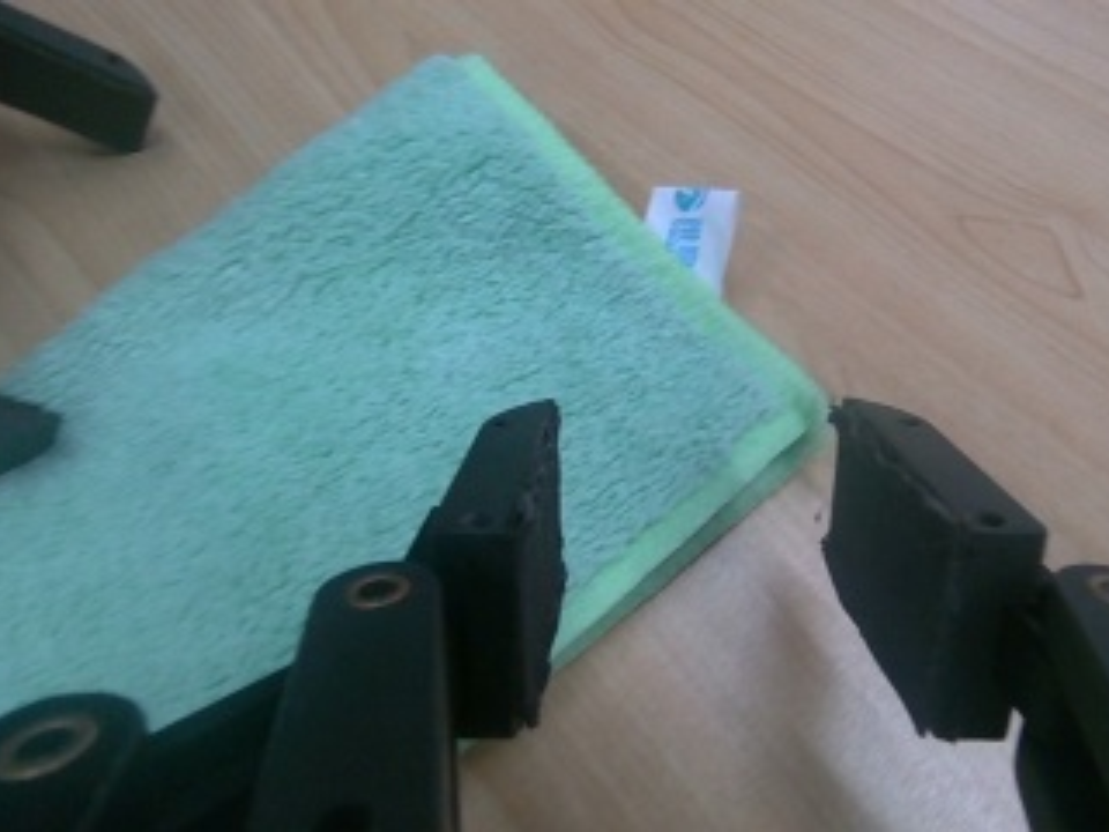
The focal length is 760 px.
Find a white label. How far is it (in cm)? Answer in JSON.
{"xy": [691, 234], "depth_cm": 16.4}
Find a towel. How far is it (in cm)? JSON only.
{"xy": [330, 386], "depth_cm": 15.2}
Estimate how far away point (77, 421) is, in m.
0.151
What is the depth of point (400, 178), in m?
0.161
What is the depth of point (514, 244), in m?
0.159
